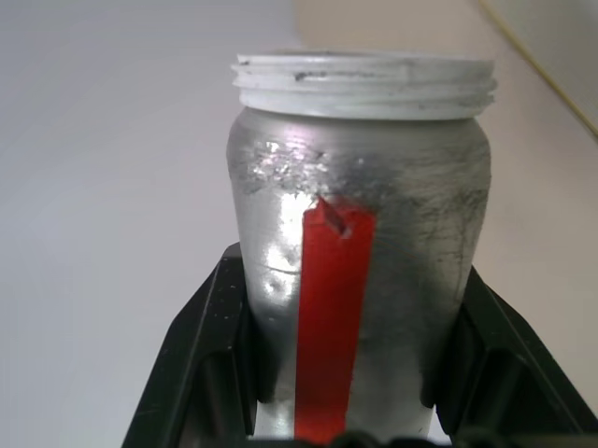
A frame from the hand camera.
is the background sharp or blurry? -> it's blurry
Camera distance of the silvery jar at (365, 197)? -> Its depth is about 5.3 centimetres.
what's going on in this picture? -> a silvery container with a white threaded rim and a red strip is held between dark gripper fingers in front of a pale, blurry background.
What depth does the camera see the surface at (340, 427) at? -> It's about 6.9 centimetres away.
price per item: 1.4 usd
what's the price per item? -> 1.4 usd
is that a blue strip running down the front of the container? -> no, the strip is red
